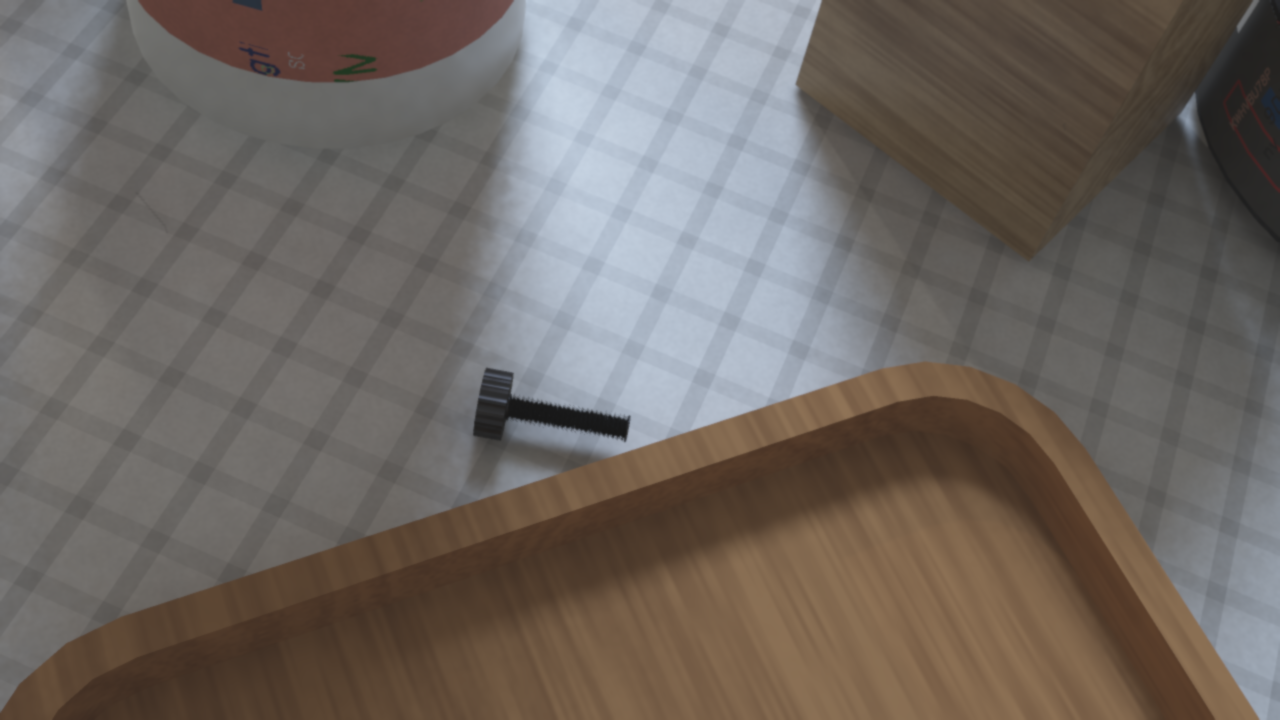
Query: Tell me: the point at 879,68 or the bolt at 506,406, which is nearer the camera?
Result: the bolt at 506,406
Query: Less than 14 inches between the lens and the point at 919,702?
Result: yes
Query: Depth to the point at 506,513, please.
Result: approximately 7.5 inches
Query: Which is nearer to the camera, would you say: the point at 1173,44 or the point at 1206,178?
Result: the point at 1173,44
